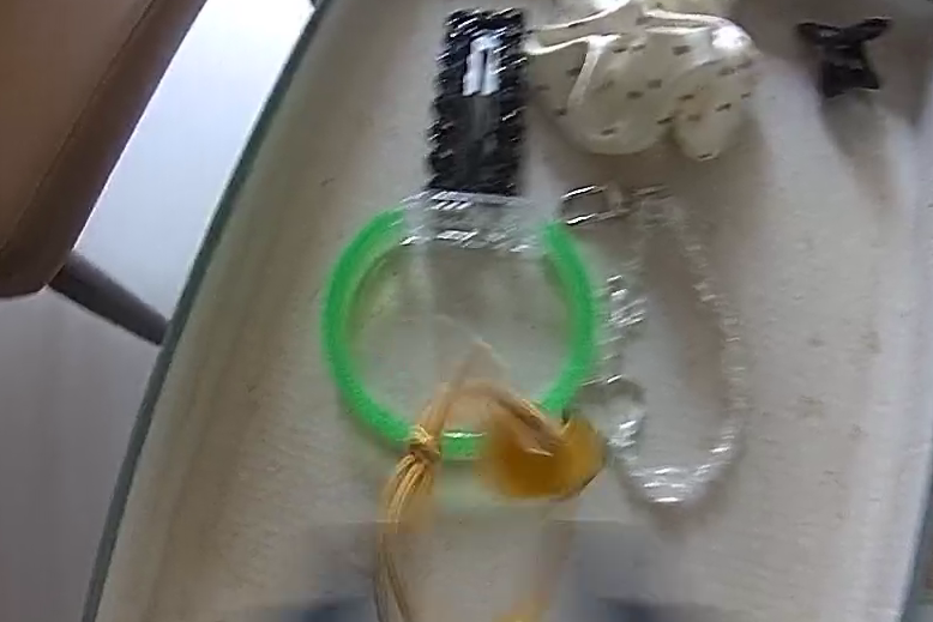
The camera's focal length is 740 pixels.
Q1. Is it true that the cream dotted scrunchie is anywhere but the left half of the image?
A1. yes

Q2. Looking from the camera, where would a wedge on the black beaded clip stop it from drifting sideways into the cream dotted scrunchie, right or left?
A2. right

